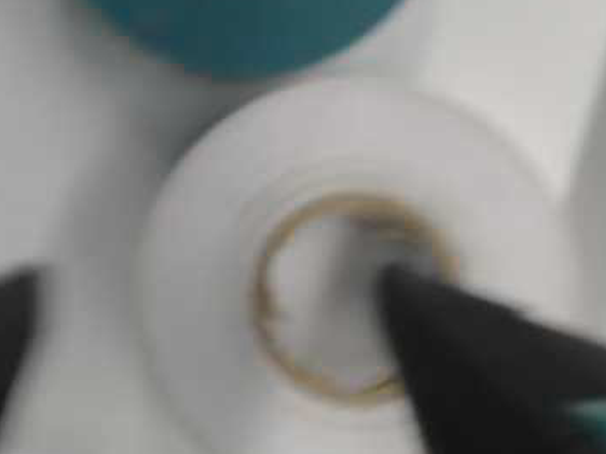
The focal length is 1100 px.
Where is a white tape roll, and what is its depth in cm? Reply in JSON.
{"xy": [333, 171], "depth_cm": 19.4}
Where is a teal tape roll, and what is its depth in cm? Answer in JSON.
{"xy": [217, 23], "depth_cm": 19.0}
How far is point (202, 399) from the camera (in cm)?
19.6
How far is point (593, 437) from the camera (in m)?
0.094
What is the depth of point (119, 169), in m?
0.213
